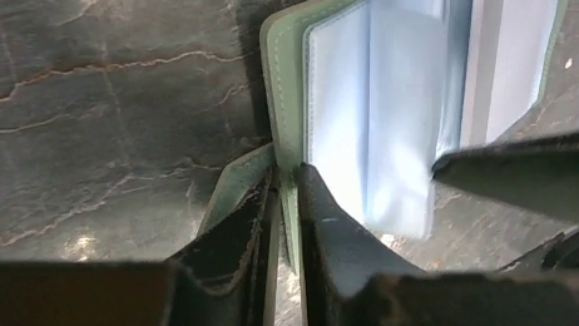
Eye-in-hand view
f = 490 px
Along the approach axis only, how far from the fingertips to the card holder at (420, 73)?
1) 14 mm 2) 39 mm 3) 66 mm 4) 23 mm

2

Does the end effector have to travel left to line up with the card holder at (420, 73)?
1) No 2) Yes

1

